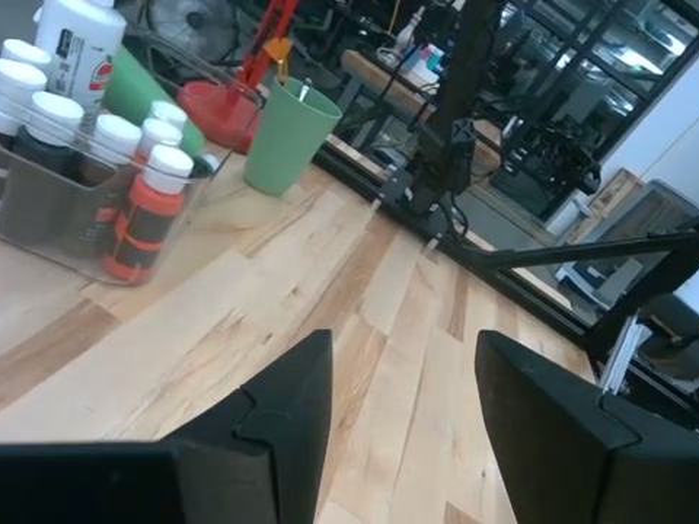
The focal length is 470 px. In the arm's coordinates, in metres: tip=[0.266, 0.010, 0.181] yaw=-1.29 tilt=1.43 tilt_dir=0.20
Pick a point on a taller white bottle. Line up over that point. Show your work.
Taller white bottle: at (80, 31)
Spot straight below the gripper: below the picture
Offset right in the picture ≈ -0.205 m
Offset up in the picture ≈ 0.262 m
Picture right, in the arm's axes = (cos(yaw), sin(yaw)) = (cos(-1.29), sin(-1.29)) = (0.277, -0.961)
Picture up, in the arm's axes = (-sin(yaw), cos(yaw)) = (0.961, 0.277)
Move = offset right * picture right + offset up * picture up = -0.205 * (0.277, -0.961) + 0.262 * (0.961, 0.277) = (0.195, 0.270) m
Target = tip + move = (0.266, 0.010) + (0.195, 0.270) = (0.461, 0.280) m
Length of the move = sqrt(0.195^2 + 0.270^2) = 0.333 m
Lined up before moving (within 0.02 m)? 0.333 >= 0.02, so no
